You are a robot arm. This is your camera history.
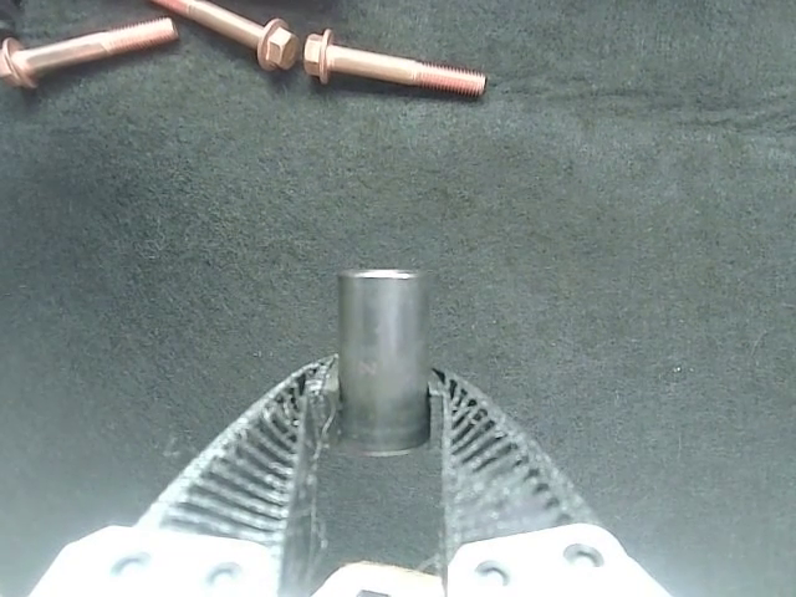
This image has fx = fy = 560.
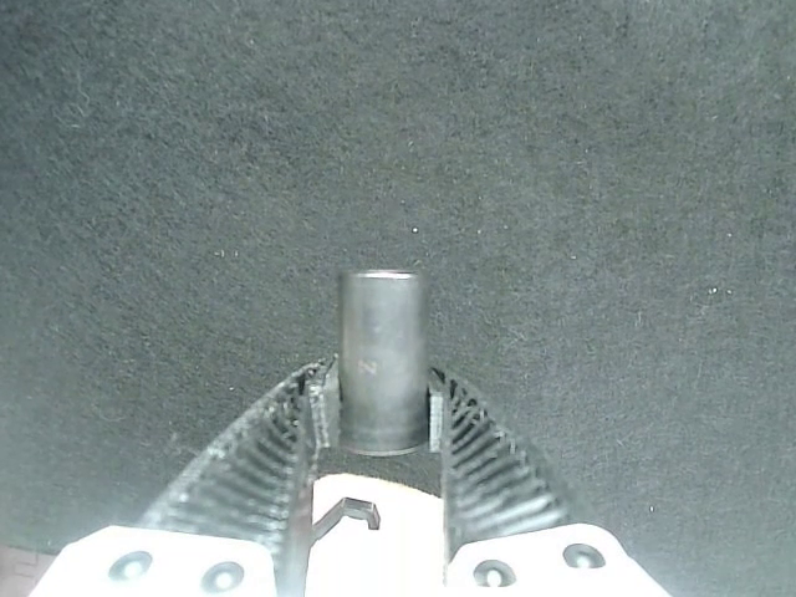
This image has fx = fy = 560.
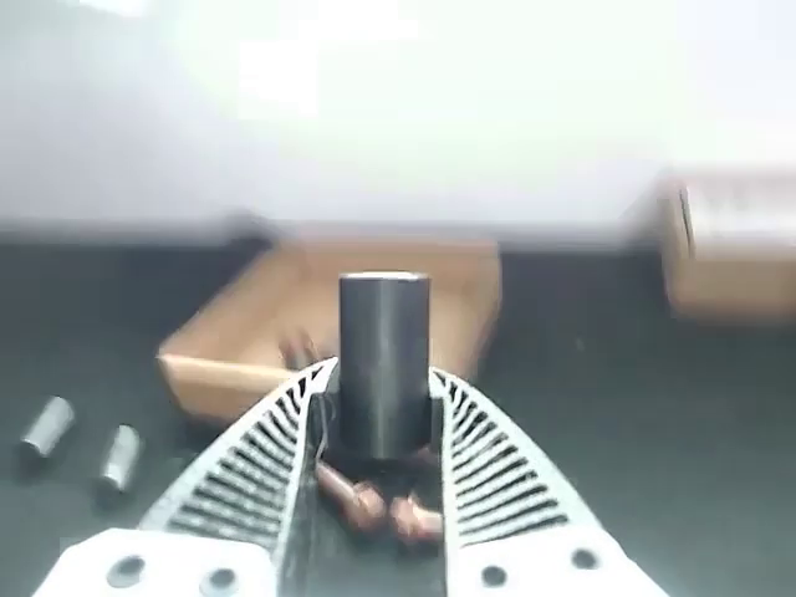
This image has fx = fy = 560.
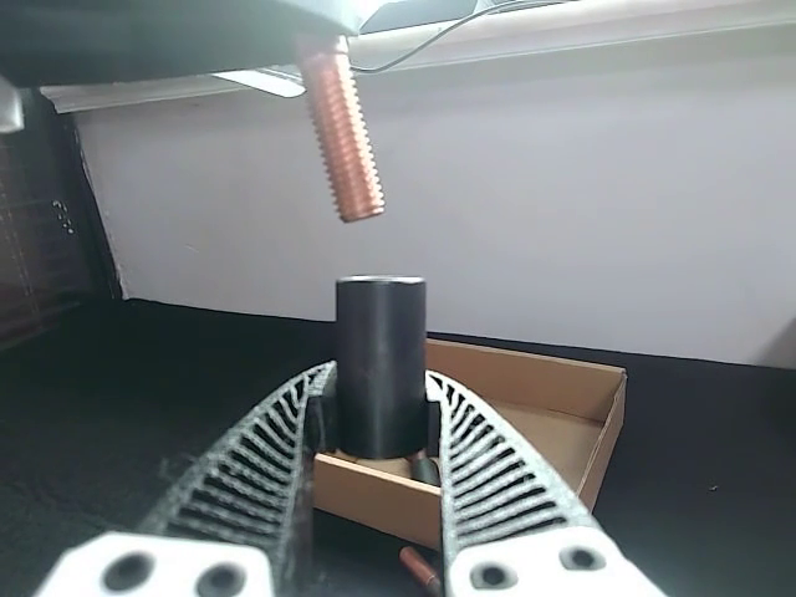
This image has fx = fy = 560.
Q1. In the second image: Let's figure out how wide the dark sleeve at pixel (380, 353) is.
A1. 1.8 cm, roughly.

